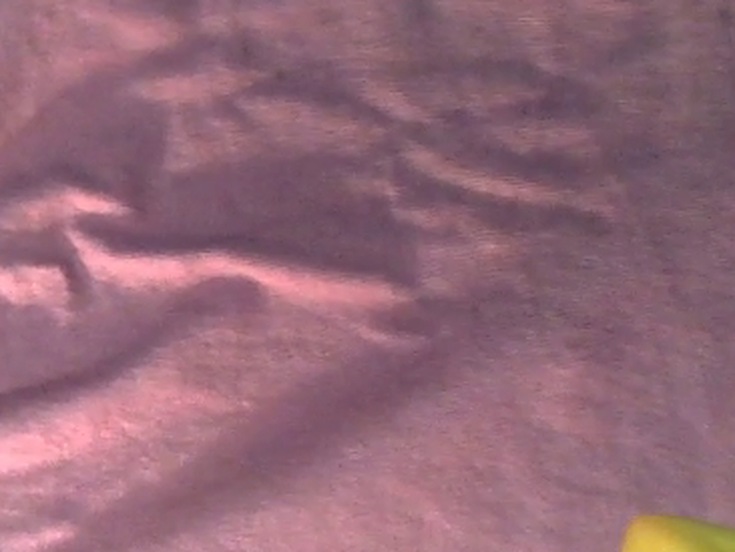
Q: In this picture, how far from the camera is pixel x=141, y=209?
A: 20.0 centimetres
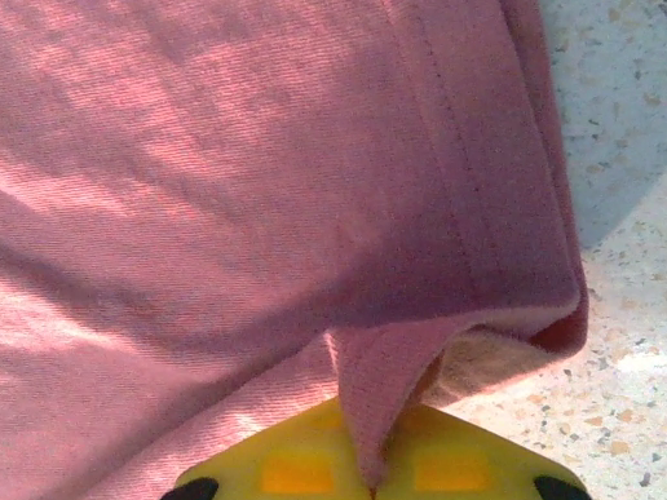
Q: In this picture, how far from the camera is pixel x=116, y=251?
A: 13.4 centimetres
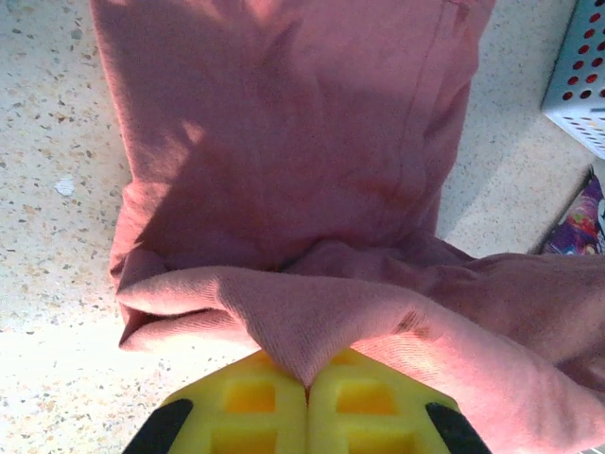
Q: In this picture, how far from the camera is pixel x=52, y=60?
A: 16.5 centimetres
